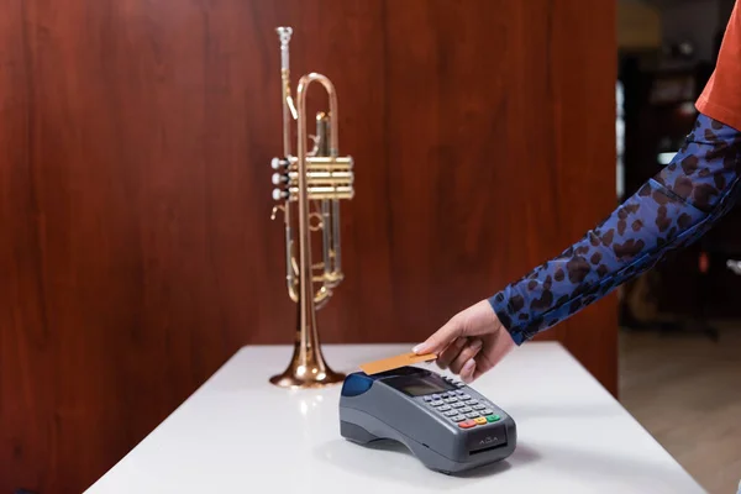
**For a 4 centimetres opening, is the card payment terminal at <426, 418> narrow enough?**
No.

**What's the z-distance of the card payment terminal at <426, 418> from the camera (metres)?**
1.188

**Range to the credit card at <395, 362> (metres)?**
1.298

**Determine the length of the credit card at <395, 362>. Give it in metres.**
0.081

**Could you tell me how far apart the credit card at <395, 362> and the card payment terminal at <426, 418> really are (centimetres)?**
12.2

